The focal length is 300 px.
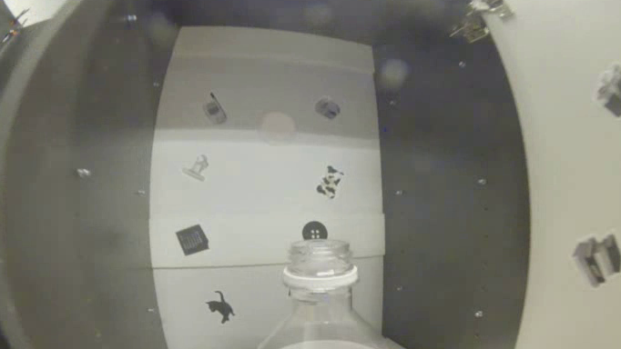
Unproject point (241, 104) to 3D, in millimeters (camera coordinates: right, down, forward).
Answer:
(-108, -127, 442)

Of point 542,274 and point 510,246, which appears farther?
point 510,246

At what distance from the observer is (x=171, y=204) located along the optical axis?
0.38m

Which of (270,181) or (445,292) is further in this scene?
(270,181)

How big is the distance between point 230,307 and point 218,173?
0.22m

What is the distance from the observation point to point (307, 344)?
0.09 meters

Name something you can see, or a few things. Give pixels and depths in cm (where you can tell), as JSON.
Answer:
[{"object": "cabinet door", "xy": [619, 184]}, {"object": "open cabinet", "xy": [264, 184], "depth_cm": 42.1}]

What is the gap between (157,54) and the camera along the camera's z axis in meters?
0.34

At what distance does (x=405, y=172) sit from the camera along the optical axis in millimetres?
415

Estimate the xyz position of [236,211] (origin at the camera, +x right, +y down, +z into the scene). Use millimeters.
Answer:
(-106, 57, 400)

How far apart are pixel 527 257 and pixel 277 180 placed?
343mm

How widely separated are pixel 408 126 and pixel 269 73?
0.25 meters

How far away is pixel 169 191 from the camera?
1.241 ft

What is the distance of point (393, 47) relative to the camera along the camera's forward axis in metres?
0.45

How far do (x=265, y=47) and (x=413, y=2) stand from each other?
26.5 cm

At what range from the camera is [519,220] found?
21.9 cm

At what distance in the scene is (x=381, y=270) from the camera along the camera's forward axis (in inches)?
17.54

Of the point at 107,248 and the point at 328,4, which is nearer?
the point at 107,248
